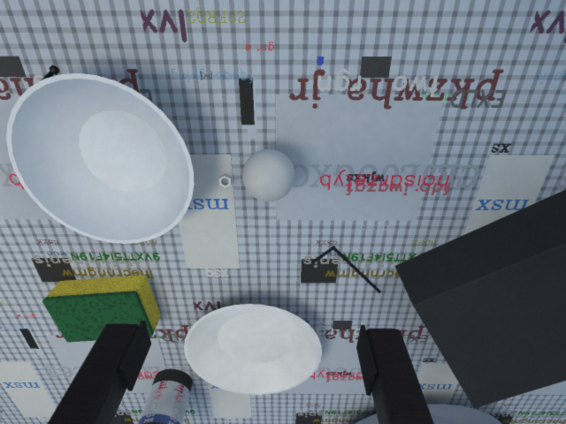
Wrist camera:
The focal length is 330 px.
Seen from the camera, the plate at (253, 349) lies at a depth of 37.4 cm.
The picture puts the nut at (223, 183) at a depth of 27.4 cm.
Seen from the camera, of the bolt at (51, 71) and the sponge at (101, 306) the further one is the sponge.
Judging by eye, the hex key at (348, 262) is 31.4 cm from the camera.
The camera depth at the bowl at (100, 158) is 26.2 cm.
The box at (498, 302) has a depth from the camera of 27.1 cm.
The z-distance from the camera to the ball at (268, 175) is 23.2 cm.
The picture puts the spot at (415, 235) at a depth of 30.2 cm.
